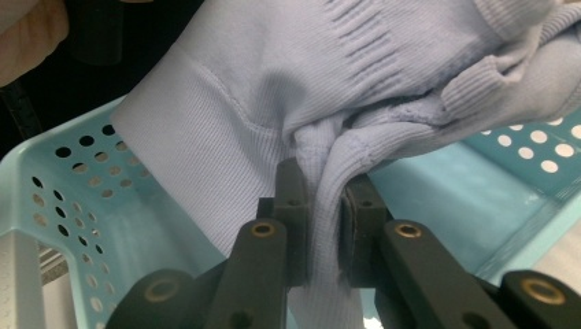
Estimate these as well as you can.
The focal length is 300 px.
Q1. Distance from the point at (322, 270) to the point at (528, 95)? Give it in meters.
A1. 0.075 m

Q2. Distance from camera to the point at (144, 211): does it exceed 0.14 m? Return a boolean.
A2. true

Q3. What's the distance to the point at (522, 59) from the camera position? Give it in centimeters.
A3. 8.0 cm

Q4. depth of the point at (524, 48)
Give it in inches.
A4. 3.1 in

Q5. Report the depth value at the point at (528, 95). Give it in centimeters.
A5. 8.1 cm

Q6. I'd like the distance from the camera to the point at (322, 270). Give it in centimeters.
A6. 8.8 cm

